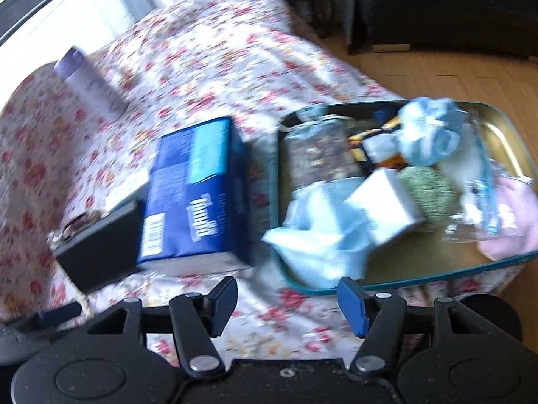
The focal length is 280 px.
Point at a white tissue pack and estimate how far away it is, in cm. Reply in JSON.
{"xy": [386, 203], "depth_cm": 21.4}
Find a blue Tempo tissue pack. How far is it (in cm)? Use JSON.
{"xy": [199, 195], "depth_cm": 25.2}
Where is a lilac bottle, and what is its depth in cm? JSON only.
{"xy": [91, 82], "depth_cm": 39.6}
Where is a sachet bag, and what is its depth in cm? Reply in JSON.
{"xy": [320, 154], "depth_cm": 27.9}
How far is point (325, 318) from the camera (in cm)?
24.7
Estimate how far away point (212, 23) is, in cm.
56.4
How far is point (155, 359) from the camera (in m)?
0.05
